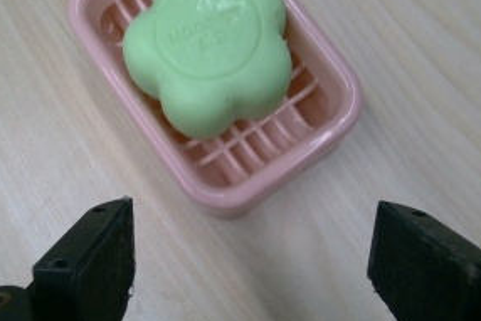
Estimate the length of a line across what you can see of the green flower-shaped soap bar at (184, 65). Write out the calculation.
True size: about 6.0 cm
Endpoints: (126, 65), (290, 65)
Size in the image = 290 - 126 = 164 px
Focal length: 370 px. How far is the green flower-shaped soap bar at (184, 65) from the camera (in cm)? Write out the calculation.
Distance = focal length * true size / size in the image = 370 * 6.0 / 164 = 13.5 cm
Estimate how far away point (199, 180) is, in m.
0.14
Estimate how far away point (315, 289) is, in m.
0.17
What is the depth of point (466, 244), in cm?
7.2
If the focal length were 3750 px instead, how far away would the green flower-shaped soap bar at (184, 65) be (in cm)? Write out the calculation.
Distance = focal length * true size / size in the image = 3750 * 6.0 / 164 = 137.2 cm
